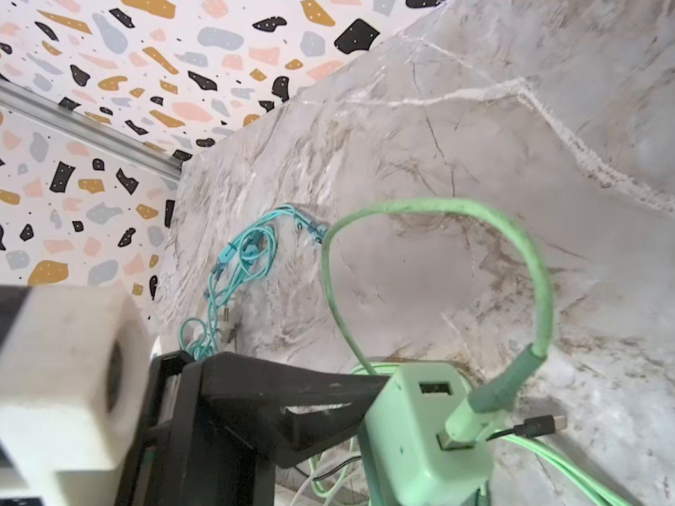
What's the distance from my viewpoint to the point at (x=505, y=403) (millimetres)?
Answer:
~111 millimetres
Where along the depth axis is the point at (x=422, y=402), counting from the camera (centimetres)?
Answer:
~13.3 centimetres
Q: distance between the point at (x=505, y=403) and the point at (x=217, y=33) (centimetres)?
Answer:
~56.7 centimetres
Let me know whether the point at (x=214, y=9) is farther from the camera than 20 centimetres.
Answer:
Yes
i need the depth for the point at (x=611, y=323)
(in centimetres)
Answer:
~23.5 centimetres
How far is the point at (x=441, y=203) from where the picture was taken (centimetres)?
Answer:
~34.6 centimetres
